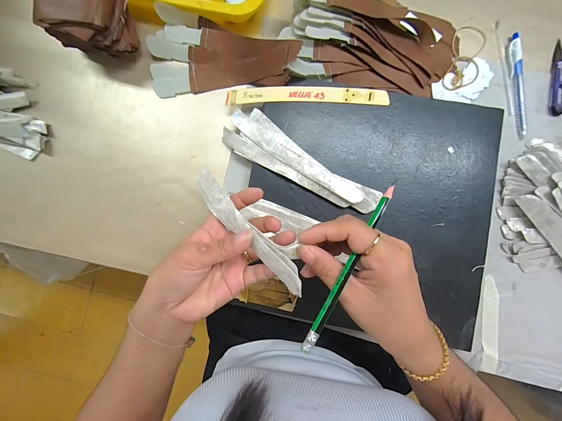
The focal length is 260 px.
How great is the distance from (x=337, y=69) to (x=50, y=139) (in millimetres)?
411

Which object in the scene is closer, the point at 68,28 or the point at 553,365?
the point at 68,28

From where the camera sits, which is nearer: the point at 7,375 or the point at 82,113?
the point at 82,113

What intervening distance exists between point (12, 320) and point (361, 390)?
5.076 feet

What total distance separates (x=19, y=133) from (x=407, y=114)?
0.514 meters

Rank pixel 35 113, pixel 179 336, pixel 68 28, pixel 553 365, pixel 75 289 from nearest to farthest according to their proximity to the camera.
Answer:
pixel 179 336
pixel 68 28
pixel 553 365
pixel 35 113
pixel 75 289

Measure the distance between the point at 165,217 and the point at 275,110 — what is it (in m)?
0.211

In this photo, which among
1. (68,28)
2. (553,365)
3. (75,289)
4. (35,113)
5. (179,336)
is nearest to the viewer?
(179,336)

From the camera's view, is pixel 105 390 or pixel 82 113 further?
pixel 82 113

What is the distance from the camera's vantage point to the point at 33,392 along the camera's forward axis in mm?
1201

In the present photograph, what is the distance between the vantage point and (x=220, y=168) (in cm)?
36.8

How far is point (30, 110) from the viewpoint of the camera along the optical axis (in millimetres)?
380

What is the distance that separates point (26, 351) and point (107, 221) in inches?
51.50

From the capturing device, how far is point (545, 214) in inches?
12.58

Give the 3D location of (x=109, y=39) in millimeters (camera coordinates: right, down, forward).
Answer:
(-213, -212, 329)

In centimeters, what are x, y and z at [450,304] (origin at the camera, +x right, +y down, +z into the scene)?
(20.8, 11.5, 32.5)

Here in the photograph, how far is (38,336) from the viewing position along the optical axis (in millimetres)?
1118

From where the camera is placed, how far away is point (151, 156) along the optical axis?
371 millimetres

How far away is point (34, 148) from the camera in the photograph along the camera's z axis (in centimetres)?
37.0

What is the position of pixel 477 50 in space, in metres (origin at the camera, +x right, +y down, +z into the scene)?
(0.262, -0.214, 0.353)

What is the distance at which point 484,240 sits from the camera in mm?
328

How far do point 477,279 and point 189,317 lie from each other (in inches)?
13.19

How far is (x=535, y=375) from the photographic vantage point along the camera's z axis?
0.339m
